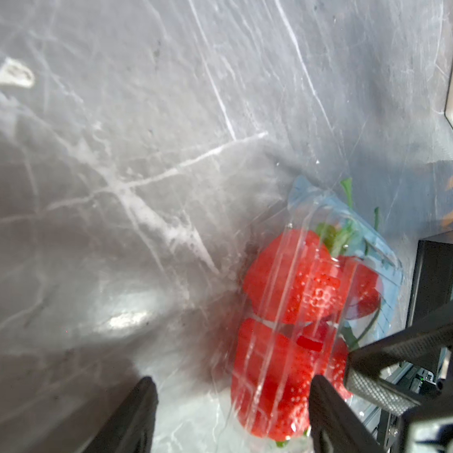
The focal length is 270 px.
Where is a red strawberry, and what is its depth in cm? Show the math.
Position in the image: (313, 296)
Edge pixels: (255, 312), (331, 257)
Apparent span = √((331 − 255)² + (312 − 257)²) = 94 px
True span ≈ 4.0 cm
Depth = focal length × true span / apparent span = 270 × 4.0 / 94 = 11.5 cm
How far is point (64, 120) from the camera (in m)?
0.071
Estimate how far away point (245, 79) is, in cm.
11.0
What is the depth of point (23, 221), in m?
0.068
